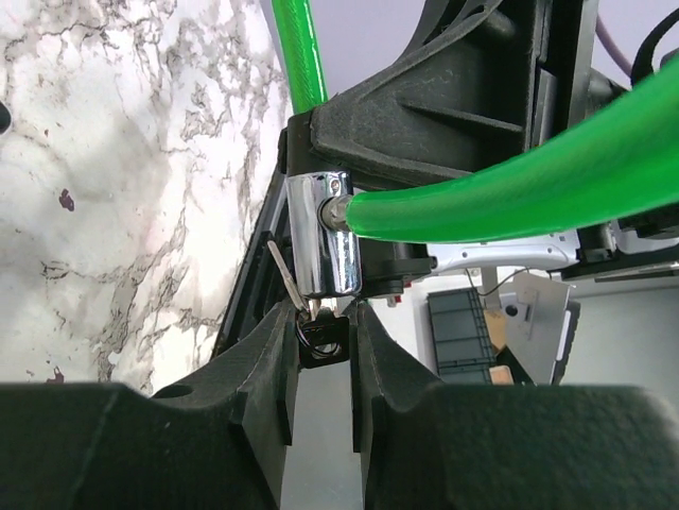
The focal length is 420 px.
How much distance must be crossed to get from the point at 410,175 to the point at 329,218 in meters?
0.03

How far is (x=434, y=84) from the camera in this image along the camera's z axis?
0.14 metres

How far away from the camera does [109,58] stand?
0.748 ft

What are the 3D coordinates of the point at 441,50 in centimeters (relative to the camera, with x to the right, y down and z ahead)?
(3.5, -7.3, 14.5)

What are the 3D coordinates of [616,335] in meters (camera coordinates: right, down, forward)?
(1.806, 0.494, 2.714)

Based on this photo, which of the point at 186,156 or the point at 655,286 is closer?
the point at 186,156

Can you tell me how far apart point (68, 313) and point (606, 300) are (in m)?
3.37

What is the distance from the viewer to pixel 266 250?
418mm

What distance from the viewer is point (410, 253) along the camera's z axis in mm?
399

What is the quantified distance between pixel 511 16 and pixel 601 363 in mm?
3023

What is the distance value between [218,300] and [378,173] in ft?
0.68

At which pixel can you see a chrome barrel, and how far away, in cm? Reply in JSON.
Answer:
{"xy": [324, 244], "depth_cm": 13.0}

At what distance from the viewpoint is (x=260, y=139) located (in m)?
0.45

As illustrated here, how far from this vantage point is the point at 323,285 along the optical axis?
131mm

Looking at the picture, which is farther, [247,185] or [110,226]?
[247,185]

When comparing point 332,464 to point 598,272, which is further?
point 332,464

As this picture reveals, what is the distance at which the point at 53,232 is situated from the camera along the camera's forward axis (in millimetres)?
176

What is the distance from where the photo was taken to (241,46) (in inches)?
17.13

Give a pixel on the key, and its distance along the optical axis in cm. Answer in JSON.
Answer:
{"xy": [321, 335], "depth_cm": 13.8}
